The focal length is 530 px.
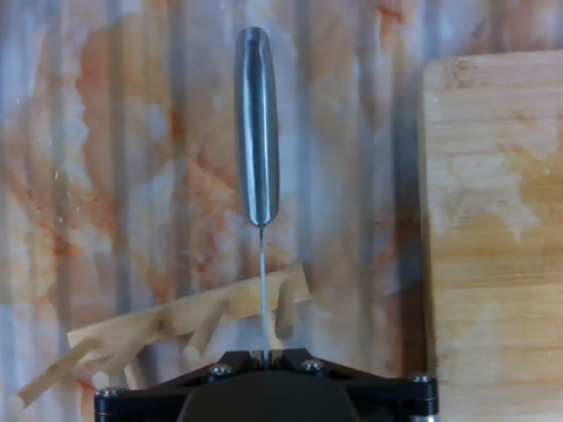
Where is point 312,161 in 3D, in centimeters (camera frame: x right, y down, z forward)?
(2.0, -3.2, 34.2)

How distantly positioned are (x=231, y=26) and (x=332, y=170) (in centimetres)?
11.2

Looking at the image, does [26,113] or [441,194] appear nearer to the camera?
[441,194]

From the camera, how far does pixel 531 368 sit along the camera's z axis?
0.328m

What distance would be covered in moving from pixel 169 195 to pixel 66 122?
0.082 m

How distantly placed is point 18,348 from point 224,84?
0.225 m

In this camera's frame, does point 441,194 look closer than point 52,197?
Yes

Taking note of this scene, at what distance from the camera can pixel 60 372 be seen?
35.6cm

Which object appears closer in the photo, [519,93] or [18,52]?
[519,93]

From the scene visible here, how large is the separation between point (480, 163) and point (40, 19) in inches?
11.46

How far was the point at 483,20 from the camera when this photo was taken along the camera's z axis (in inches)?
13.16

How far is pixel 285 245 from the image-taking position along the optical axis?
346 millimetres

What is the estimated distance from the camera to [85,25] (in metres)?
0.340

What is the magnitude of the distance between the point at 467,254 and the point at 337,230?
81 millimetres

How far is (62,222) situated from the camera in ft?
1.145

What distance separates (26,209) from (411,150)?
0.835 feet

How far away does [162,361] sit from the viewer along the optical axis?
0.353m

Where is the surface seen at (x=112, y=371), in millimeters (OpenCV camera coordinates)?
(-105, 99, 326)

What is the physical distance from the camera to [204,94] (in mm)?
341

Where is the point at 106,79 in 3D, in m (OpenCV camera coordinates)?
(-0.113, -0.085, 0.342)

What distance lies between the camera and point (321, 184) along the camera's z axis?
343mm
